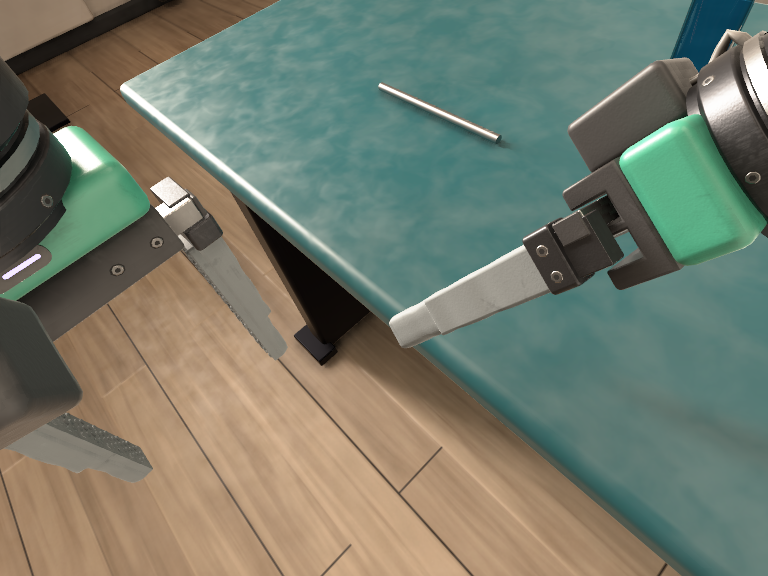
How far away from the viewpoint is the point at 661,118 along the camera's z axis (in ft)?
0.463

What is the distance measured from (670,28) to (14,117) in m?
0.667

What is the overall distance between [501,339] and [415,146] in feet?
0.810

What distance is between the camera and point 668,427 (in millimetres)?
278

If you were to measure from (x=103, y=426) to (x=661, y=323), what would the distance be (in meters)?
1.316

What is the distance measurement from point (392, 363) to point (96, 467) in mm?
967

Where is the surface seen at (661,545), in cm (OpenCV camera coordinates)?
(15.9, 14.7, 25.2)

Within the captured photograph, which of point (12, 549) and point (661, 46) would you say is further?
point (12, 549)

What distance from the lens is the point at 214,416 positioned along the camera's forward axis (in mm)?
1138

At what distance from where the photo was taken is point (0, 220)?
0.107 m

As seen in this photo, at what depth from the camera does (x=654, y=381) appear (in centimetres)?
29.6

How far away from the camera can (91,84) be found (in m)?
2.352

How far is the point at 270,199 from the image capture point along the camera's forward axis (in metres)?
0.462

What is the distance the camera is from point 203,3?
277.3 centimetres

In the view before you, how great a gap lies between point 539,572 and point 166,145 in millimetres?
1999

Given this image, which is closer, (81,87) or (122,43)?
(81,87)

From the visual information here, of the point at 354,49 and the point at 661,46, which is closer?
the point at 661,46

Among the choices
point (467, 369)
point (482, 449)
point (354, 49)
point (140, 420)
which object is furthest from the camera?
point (140, 420)

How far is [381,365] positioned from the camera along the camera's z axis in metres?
1.150

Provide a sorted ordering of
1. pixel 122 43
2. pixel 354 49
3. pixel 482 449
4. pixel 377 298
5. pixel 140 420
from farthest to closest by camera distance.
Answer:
pixel 122 43 → pixel 140 420 → pixel 482 449 → pixel 354 49 → pixel 377 298

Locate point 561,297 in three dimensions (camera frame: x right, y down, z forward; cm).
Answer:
(13.8, 0.7, 34.3)

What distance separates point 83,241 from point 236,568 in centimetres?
102.4

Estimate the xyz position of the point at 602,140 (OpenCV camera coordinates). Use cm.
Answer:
(7.7, -5.2, 15.6)
